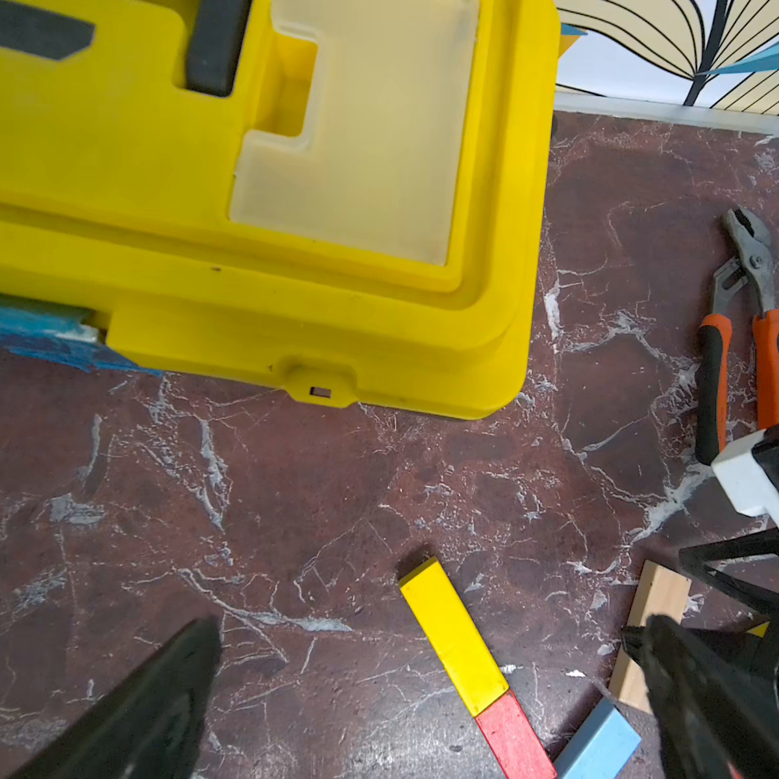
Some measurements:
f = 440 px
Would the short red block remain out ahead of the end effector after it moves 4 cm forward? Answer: Yes.
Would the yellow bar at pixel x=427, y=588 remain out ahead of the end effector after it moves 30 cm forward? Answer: No.
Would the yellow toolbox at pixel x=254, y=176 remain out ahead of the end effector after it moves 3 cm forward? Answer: Yes.
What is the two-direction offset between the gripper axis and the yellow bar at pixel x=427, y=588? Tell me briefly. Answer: Move 0.1 cm left and 15.0 cm down.
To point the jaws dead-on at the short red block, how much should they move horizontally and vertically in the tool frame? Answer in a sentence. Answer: To face the short red block head-on, the hand should translate 5.5 cm right and 23.0 cm down.
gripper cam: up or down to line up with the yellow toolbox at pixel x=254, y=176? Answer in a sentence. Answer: To face the yellow toolbox at pixel x=254, y=176 head-on, the arm should shift in its camera frame up.
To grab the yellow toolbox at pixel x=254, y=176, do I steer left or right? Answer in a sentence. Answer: Horizontally, the yellow toolbox at pixel x=254, y=176 is offset from the gripper to the left.
